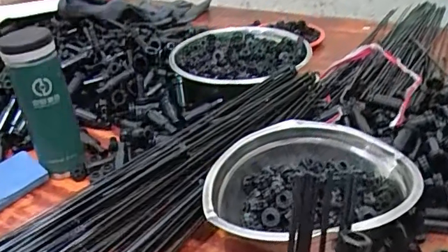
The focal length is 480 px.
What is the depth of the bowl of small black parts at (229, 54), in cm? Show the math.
Edge pixels: (169, 55), (312, 55)
True size ≈ 22.8 cm
Size in the image = 312 - 169 = 143 px
Distance from the camera = focal length · true size / size in the image = 480 · 22.8 / 143 = 76.5 cm
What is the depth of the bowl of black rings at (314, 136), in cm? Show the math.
Edge pixels: (201, 201), (419, 171)
True size ≈ 22.8 cm
Size in the image = √((419 - 201)² + (201 - 171)²) = 220 px
Distance from the camera = focal length · true size / size in the image = 480 · 22.8 / 220 = 49.7 cm
